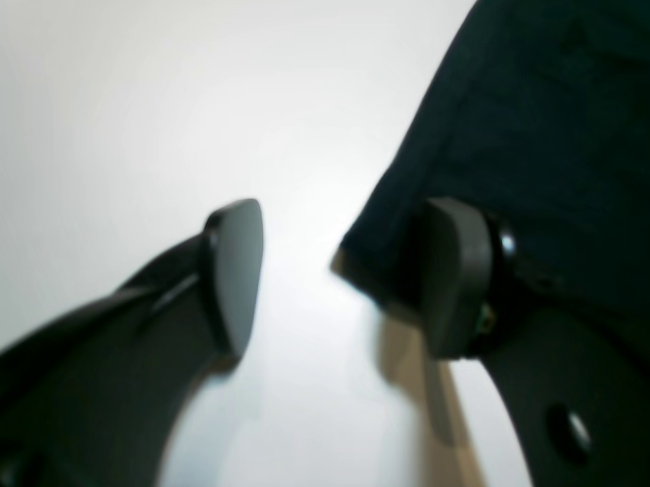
Prompt: i need the depth for point (274, 345)
(in cm)
Response: 12.4

Prompt: Determine whether point (279, 171) is positioned farther from the camera than point (214, 418). Write 1 for yes and 0 for no.
Response: 1

Prompt: Distance of point (330, 204) from camera < 30 cm? Write 1 for yes and 0 for no.
Response: 1

Prompt: Can you tell how far point (212, 70) is from the camera? (in cm)
Response: 14.6

Prompt: What's the depth of point (352, 197) in this frame? (in cm)
Response: 14.0

Prompt: Tell me the distance from the viewpoint to point (307, 232). (in cm)
Response: 13.5

